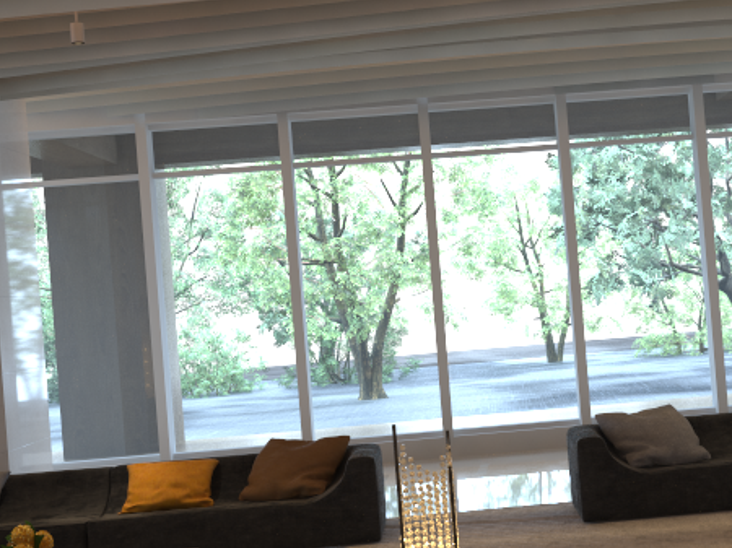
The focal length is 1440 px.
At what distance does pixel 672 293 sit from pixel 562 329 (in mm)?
1182

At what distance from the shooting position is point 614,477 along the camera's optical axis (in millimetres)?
9406

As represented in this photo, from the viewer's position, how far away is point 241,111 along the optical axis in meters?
14.3

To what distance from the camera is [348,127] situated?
1456cm

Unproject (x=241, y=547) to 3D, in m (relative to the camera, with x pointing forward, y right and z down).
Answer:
(9.54, -0.79, 1.77)

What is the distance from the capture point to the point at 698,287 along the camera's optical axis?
14345mm

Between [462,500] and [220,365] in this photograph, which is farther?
[220,365]

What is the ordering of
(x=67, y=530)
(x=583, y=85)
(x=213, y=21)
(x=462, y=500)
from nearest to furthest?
(x=67, y=530) → (x=213, y=21) → (x=462, y=500) → (x=583, y=85)

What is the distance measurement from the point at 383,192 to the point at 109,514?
5.48m

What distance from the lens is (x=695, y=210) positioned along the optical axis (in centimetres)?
1435

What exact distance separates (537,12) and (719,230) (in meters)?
5.14

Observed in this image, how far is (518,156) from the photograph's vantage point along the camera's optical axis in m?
14.5

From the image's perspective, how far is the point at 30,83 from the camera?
12049 mm

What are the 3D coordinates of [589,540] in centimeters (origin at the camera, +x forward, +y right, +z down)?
(883, 138, 165)

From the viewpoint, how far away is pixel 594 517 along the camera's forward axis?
9418 millimetres

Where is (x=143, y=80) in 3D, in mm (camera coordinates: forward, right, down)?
(12064, -1787, -1578)

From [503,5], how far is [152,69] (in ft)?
10.3

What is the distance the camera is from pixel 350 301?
14.5 meters

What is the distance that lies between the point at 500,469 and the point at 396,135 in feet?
12.0

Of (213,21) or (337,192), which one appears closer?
(213,21)

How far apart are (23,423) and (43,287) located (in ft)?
8.23

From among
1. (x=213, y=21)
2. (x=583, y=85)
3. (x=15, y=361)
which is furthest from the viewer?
(x=583, y=85)

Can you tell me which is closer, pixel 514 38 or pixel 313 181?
pixel 514 38
